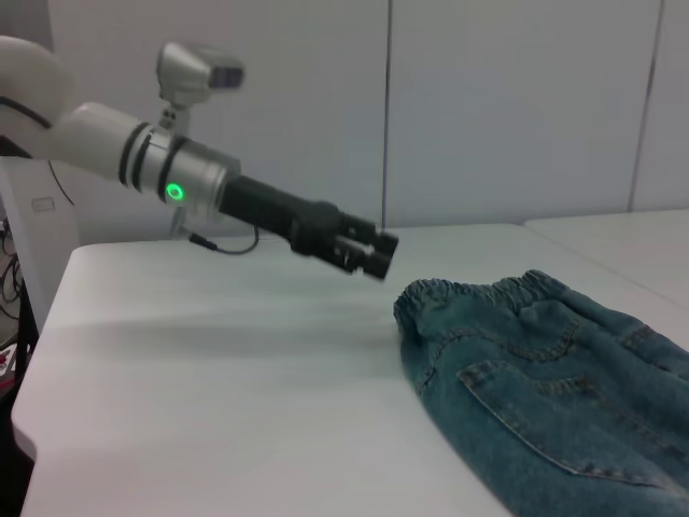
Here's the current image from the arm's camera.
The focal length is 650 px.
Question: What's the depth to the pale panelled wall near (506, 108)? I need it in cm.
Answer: 85.5

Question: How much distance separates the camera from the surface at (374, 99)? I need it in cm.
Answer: 80.5

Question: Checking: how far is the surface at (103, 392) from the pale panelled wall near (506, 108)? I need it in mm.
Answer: 615

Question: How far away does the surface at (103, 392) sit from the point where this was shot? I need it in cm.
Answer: 46.7

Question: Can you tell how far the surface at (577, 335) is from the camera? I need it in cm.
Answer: 50.4

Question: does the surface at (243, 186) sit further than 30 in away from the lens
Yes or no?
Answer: No.

